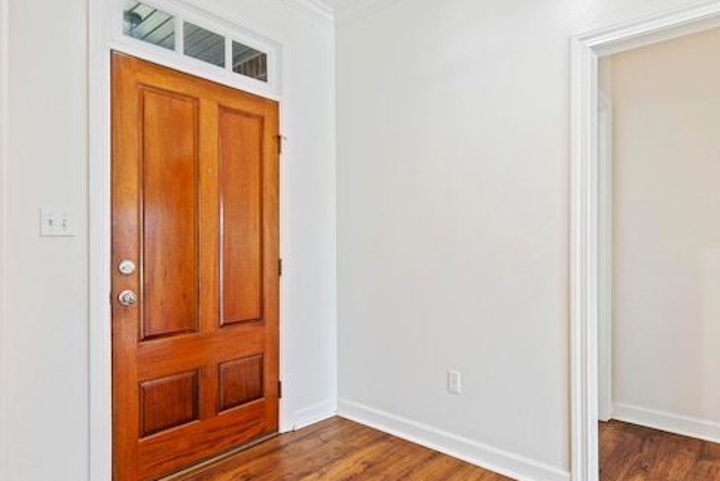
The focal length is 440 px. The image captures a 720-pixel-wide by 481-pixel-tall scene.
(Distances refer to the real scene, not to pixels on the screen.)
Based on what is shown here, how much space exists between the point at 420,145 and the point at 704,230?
1.81m

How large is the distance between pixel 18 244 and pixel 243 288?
102 centimetres

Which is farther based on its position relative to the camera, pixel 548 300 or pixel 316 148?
pixel 316 148

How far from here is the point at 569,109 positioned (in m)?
1.99

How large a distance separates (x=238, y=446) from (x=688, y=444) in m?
2.62

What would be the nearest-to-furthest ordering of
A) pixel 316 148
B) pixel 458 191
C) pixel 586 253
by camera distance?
pixel 586 253, pixel 458 191, pixel 316 148

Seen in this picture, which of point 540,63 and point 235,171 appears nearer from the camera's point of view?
point 540,63

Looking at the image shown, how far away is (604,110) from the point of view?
2790 mm

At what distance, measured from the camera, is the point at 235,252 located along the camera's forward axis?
2.56 metres

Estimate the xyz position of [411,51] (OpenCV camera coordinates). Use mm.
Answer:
(318, -1137, 2666)

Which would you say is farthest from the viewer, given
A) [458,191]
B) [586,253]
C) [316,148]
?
[316,148]

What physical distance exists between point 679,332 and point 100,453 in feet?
10.5

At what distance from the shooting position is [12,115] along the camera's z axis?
1.86 meters

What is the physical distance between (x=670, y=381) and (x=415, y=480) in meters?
1.77

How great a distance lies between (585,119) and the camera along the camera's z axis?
1.93 meters

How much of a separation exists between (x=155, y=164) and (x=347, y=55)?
4.87ft

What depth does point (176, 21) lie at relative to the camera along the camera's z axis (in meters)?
2.36

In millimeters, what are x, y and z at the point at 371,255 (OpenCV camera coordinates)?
(82, 98, 2884)

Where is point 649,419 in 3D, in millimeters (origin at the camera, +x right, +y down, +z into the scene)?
(1884, 1161, 2690)

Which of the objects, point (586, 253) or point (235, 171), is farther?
point (235, 171)

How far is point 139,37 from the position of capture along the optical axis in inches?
88.4

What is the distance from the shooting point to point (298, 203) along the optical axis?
2876mm

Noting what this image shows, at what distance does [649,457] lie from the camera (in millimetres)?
2276
